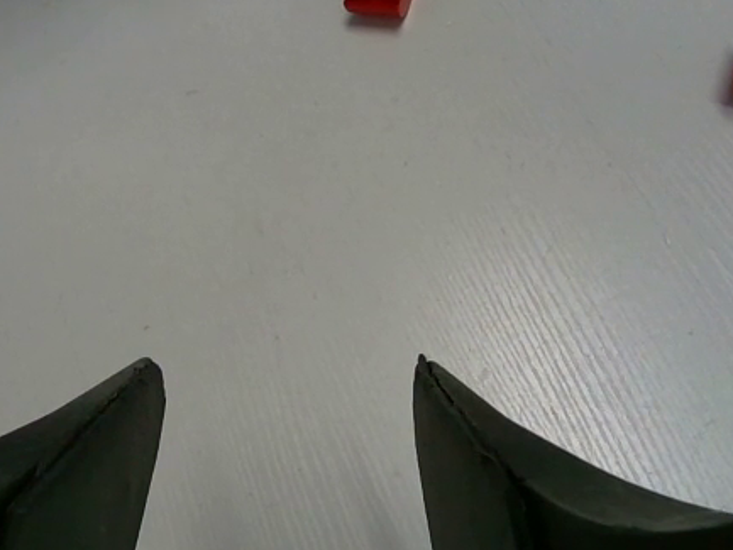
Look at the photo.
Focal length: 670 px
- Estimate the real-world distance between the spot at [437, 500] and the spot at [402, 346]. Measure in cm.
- 19.0 cm
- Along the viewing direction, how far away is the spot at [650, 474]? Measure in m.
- 0.278 m
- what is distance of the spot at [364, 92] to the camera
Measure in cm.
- 36.9 cm
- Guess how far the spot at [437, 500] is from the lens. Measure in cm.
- 12.4 cm
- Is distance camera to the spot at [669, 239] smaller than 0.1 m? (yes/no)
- No
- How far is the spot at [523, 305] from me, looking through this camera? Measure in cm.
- 31.2 cm
